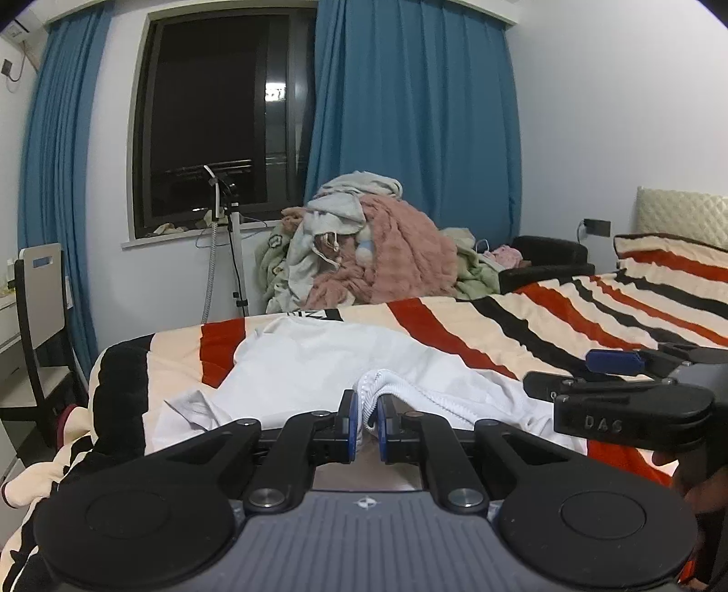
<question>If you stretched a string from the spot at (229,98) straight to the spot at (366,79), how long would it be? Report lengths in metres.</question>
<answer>0.798 m</answer>
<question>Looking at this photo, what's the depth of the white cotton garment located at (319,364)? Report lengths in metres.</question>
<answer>0.524 m from the camera.</answer>
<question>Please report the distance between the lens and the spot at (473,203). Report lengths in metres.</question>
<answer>The depth is 2.041 m.</answer>
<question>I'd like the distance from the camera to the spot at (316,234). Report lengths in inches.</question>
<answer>The spot at (316,234) sits about 51.9 in away.</answer>
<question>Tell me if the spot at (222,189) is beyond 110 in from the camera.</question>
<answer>Nope.</answer>
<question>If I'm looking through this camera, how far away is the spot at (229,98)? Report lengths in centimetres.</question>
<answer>153.9 cm from the camera.</answer>
